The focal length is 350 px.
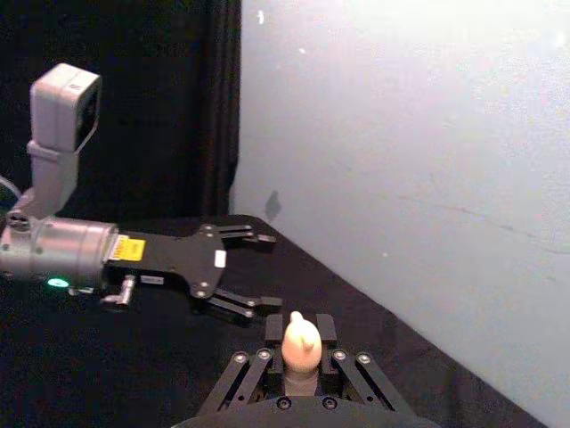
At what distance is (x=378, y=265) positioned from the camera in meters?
0.536

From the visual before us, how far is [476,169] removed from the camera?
1.304 feet

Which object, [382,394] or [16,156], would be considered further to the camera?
[16,156]

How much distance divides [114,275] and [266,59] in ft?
2.058

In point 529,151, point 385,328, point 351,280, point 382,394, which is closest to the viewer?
point 382,394

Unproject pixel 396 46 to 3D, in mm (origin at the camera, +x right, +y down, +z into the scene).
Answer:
(156, -230, 478)

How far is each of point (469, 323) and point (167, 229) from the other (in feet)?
1.819

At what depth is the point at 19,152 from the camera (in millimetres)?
739

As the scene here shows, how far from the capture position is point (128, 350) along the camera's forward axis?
378 millimetres

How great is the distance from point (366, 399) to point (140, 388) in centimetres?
29.6

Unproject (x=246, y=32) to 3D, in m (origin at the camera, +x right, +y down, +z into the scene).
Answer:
(-0.089, -0.438, 0.841)

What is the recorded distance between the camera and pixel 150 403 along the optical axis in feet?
1.048

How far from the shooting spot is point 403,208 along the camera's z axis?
0.489 m

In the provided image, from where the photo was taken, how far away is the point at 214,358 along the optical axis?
15.13 inches

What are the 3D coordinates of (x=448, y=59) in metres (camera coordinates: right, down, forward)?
(0.198, -0.185, 0.416)

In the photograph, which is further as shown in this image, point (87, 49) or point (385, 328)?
point (87, 49)

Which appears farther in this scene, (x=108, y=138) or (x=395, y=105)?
(x=108, y=138)

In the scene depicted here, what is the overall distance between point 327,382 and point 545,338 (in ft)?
1.098

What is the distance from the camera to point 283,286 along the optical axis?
1.811 feet

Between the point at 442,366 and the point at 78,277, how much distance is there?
15.55 inches

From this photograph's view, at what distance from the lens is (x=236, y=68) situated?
0.874 metres

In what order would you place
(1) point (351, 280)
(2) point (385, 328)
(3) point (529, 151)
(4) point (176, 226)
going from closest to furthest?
(3) point (529, 151) → (2) point (385, 328) → (1) point (351, 280) → (4) point (176, 226)

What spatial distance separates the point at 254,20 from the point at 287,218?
0.466 meters
